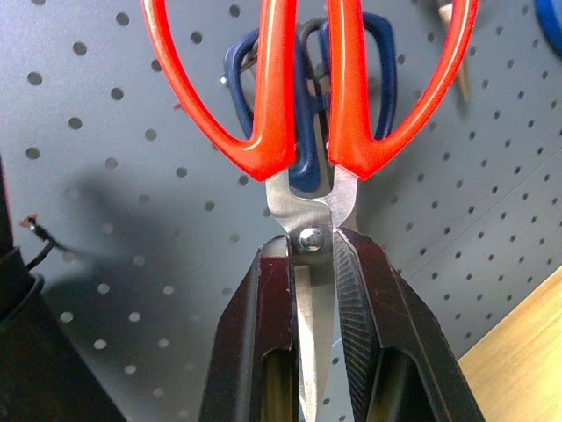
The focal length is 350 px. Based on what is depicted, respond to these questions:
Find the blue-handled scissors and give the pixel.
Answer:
(385, 79)

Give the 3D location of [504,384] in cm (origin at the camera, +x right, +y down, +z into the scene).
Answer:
(16.6, 12.6, 25.0)

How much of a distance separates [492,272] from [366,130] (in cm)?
26.5

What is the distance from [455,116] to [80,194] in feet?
0.800

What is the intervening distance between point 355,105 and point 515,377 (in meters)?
0.268

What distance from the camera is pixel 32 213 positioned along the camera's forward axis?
0.177m

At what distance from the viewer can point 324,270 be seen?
0.102 meters

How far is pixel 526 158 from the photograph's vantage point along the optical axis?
27.3 cm

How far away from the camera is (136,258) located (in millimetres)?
196

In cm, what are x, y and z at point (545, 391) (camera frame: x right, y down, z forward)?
(18.2, 12.2, 23.3)

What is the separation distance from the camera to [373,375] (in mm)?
65

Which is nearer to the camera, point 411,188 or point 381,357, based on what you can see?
point 381,357

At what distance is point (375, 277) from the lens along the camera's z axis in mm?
74

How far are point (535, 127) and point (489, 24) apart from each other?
9.1 cm

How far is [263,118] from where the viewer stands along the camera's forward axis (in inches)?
3.47

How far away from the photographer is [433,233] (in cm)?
26.1

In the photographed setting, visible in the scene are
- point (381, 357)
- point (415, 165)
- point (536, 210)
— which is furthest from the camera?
point (536, 210)

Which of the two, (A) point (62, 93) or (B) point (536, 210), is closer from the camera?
(A) point (62, 93)
